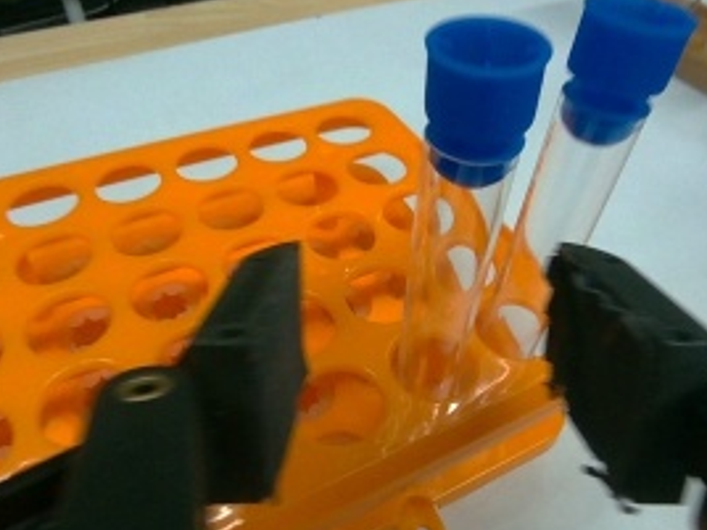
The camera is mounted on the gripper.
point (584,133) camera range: 92 millimetres.
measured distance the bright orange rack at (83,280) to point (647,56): 126 millimetres.
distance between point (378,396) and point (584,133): 65 millimetres.
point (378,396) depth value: 119 millimetres.
